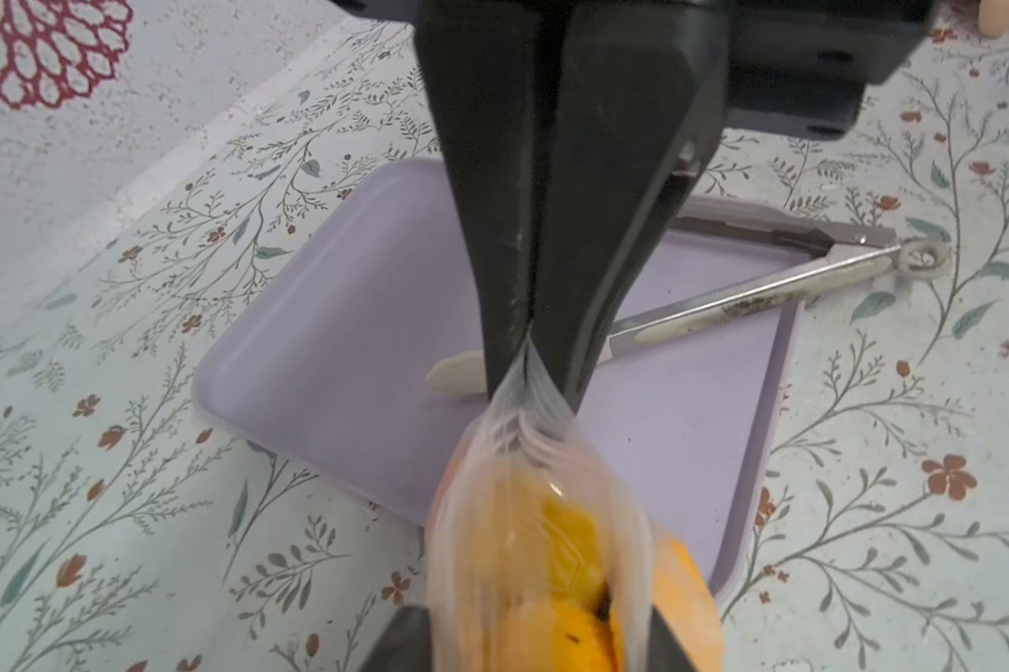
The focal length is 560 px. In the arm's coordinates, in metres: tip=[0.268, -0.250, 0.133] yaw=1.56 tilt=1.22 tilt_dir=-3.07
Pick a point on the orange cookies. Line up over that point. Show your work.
Orange cookies: pixel (571, 669)
Where the gripper would land: (541, 631)
Error right in the image ≈ 0.006 m
Error up in the image ≈ -0.007 m
Image right, in the arm's axes = (cos(yaw), sin(yaw)) = (cos(1.56), sin(1.56)) = (0.011, 1.000)
Image up, in the arm's axes = (-sin(yaw), cos(yaw)) = (-1.000, 0.011)
Move = error right · image right + error up · image up = 0.006 · (0.011, 1.000) + (-0.007) · (-1.000, 0.011) = (0.007, 0.006) m
Goal = tip + move = (0.268, -0.250) + (0.007, 0.006) = (0.275, -0.244) m
Distance to move = √(0.007² + 0.006²) = 0.009 m
Lined up before moving (within 0.02 m)? 0.009 < 0.02, so yes
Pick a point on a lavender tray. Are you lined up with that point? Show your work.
Lavender tray: pixel (341, 357)
Where the gripper would land: (541, 631)
Error right in the image ≈ -0.142 m
Error up in the image ≈ 0.170 m
Image right, in the arm's axes = (cos(yaw), sin(yaw)) = (cos(1.56), sin(1.56)) = (0.011, 1.000)
Image up, in the arm's axes = (-sin(yaw), cos(yaw)) = (-1.000, 0.011)
Move = error right · image right + error up · image up = -0.142 · (0.011, 1.000) + 0.170 · (-1.000, 0.011) = (-0.172, -0.140) m
Goal = tip + move = (0.268, -0.250) + (-0.172, -0.140) = (0.096, -0.390) m
Distance to move = √((-0.172)² + (-0.140)²) = 0.222 m
Lined up (within 0.02 m)? 0.222 ≥ 0.02, so no
